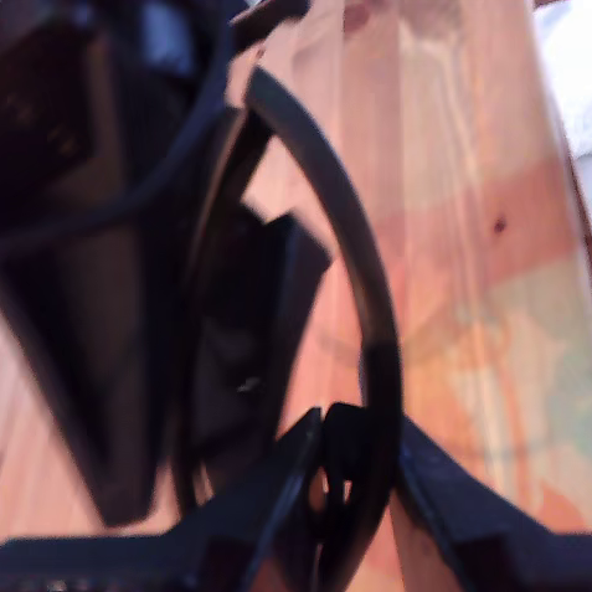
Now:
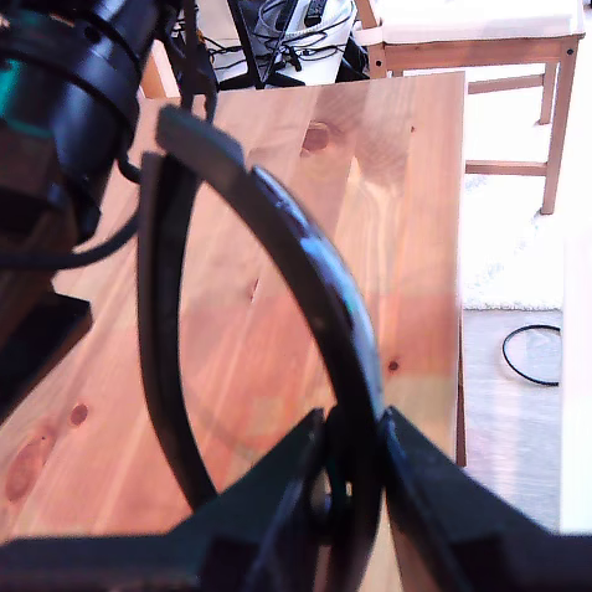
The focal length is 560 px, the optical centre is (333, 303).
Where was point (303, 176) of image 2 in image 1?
[353, 61]
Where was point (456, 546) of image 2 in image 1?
on the gripper
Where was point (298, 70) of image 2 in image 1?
out of view
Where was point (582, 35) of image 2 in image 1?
out of view
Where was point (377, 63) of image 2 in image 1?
out of view
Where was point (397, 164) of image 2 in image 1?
[450, 9]
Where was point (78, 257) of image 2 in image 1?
moved
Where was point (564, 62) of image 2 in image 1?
out of view
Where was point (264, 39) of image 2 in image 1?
out of view
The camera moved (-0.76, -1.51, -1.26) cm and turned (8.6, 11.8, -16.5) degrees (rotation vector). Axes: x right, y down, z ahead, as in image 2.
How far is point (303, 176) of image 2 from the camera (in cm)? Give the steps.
Match in image 1: (353, 61)
Lens distortion: small
Corrected for the turn = (353, 61) rotated by (-8.6, -11.8, 16.5) degrees = (294, 153)
Parallax in y = 153 - 176 = -23 px
Pixels from centre = 153 - 303 = -150 px
Depth = (focal length * move down - pixels from centre * move ahead) / parallax = (560 * (-1.51) - (-150) * (-1.26)) / (-23) = (-845.6 - 189) / (-23) = -1034.6 / (-23) = 45.0 cm
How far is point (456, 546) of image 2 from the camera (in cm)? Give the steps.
Match in image 1: it moves with the camera, so can't triangulate
Estimated depth ~ 7.3 cm
